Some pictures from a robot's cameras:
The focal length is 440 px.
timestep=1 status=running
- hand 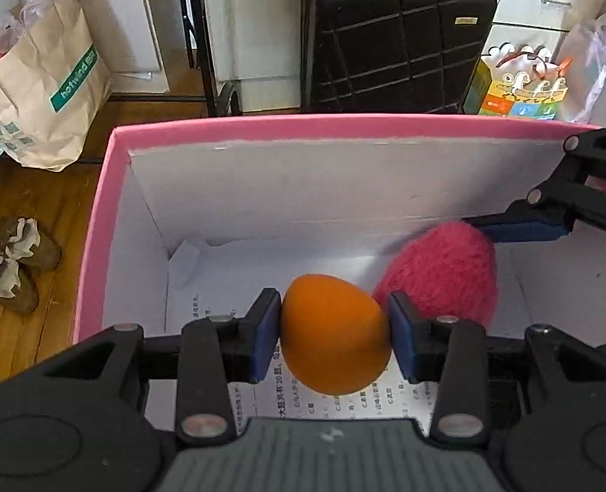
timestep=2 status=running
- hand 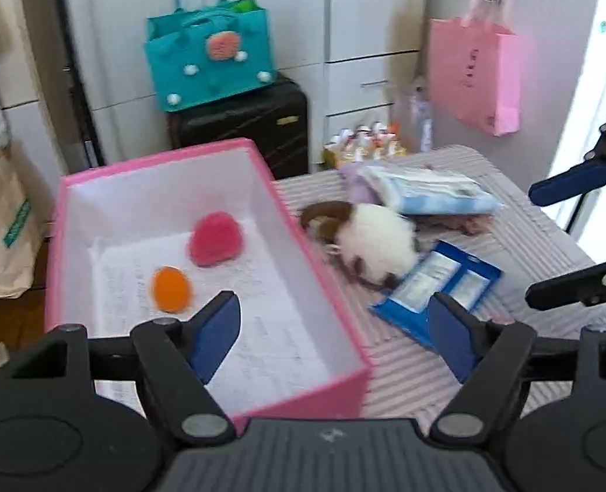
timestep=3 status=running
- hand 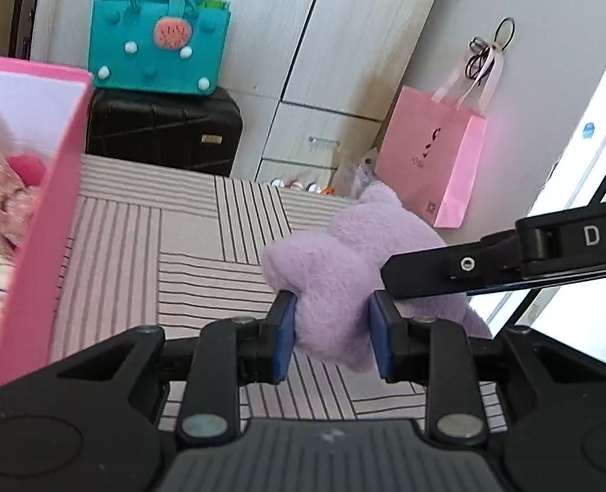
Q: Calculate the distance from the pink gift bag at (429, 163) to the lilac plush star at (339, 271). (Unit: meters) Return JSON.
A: {"value_m": 0.88}
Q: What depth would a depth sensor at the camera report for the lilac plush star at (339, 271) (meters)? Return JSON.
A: {"value_m": 0.15}
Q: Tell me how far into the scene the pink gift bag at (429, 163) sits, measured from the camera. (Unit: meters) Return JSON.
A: {"value_m": 0.96}
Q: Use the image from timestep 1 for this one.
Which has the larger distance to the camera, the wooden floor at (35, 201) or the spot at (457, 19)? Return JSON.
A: {"value": "wooden floor at (35, 201)"}
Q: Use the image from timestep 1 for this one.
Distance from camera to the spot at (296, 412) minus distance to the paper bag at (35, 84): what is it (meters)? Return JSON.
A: {"value_m": -0.50}
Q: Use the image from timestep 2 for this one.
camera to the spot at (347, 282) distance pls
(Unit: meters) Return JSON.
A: {"value_m": 0.45}
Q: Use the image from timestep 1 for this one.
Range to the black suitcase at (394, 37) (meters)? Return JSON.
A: {"value_m": 0.71}
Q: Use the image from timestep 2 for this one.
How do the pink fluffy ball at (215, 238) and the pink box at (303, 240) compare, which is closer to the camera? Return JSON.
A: {"value": "pink box"}
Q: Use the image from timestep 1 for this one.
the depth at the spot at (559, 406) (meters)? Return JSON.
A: {"value_m": 0.06}
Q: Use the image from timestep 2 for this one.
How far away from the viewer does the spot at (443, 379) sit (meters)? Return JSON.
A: {"value_m": 0.37}
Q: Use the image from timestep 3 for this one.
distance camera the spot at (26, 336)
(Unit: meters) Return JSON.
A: {"value_m": 0.17}
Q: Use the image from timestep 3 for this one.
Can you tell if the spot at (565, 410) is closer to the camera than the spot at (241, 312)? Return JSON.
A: {"value": true}
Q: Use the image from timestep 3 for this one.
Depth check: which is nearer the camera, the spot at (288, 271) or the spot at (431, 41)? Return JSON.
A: {"value": "spot at (288, 271)"}
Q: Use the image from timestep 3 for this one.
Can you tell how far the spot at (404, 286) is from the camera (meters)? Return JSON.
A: {"value_m": 0.16}
